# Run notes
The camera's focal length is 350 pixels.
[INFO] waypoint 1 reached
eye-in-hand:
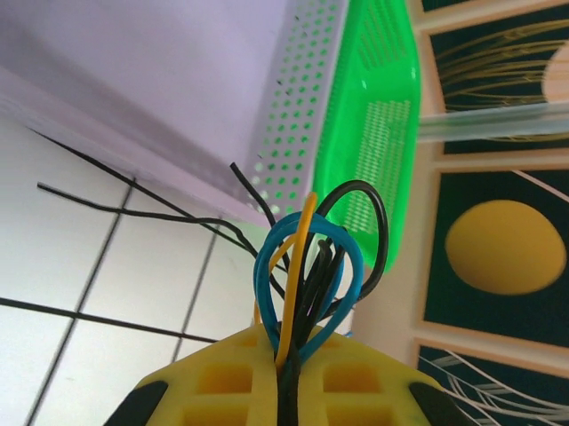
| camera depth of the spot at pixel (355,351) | 0.076 m |
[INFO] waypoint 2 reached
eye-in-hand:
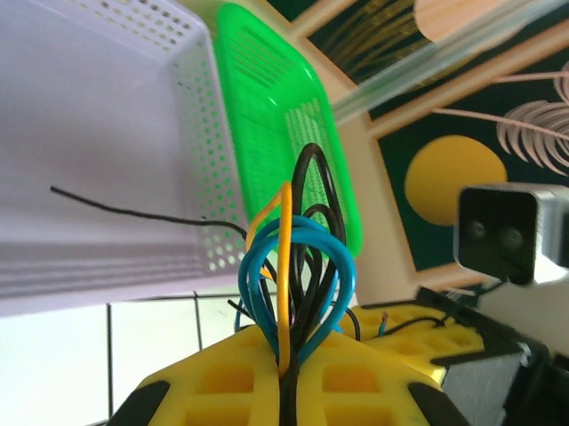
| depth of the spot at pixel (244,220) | 0.382 m |
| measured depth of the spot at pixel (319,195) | 0.617 m |
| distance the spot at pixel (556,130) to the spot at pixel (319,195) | 0.414 m |
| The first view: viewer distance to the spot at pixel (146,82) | 0.271 m |
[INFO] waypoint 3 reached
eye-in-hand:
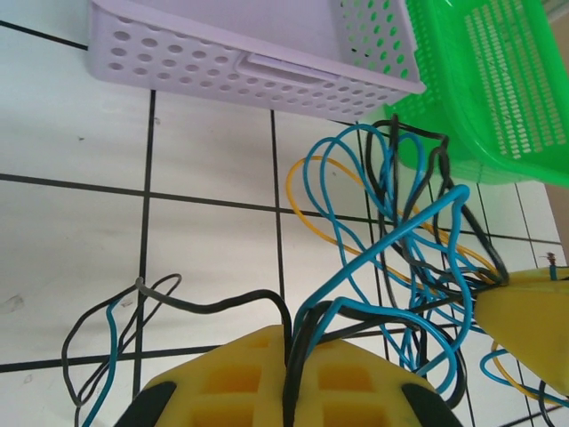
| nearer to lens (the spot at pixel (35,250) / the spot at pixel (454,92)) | The spot at pixel (35,250) |
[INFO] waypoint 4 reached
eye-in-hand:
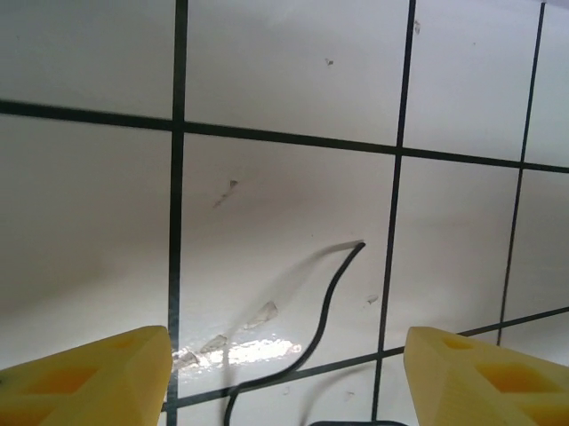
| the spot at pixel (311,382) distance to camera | 0.156 m |
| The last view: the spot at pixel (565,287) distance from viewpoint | 0.251 m |
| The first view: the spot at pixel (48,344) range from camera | 0.222 m |
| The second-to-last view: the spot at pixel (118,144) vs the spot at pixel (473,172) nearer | The spot at pixel (118,144) |
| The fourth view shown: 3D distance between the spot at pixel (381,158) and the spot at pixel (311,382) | 0.105 m |
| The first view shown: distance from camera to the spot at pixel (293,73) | 0.365 m |
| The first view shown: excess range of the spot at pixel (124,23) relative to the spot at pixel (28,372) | 0.040 m |
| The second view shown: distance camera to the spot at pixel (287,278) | 0.070 m |
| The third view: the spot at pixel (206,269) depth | 0.239 m |
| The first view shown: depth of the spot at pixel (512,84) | 0.625 m |
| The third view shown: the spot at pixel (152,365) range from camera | 0.206 m |
